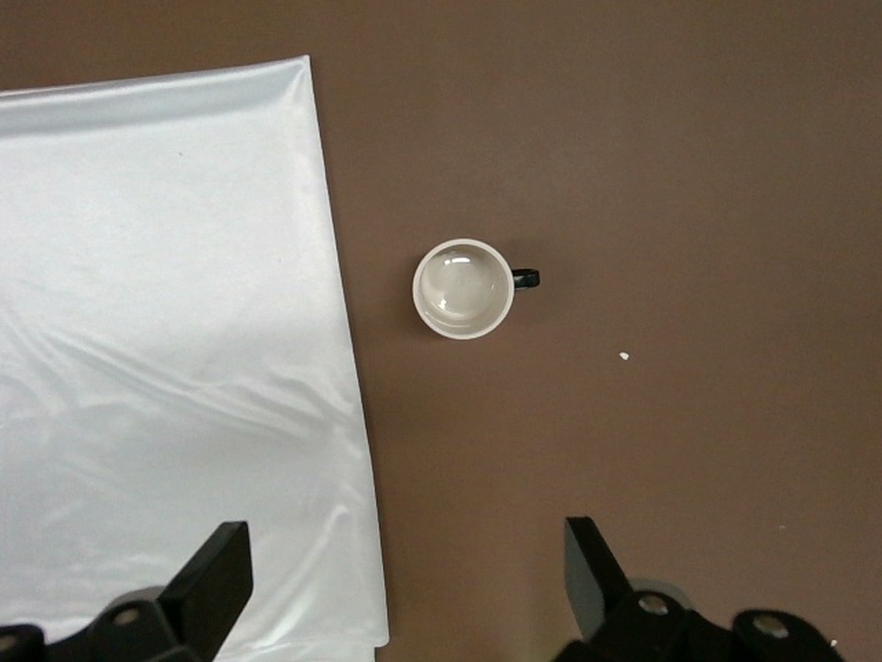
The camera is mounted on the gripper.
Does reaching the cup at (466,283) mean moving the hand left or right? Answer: Hmm, right.
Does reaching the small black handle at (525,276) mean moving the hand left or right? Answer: Hmm, right.
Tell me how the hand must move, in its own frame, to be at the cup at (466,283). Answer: It's 3.9 cm right, 6.5 cm up and 42.6 cm forward in the gripper's frame.
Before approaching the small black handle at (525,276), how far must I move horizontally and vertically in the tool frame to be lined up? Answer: Shift 9.9 cm right and 7.2 cm up.
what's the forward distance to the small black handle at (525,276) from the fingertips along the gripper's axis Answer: Around 40.3 cm forward.
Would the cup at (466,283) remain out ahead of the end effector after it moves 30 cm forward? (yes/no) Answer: Yes.
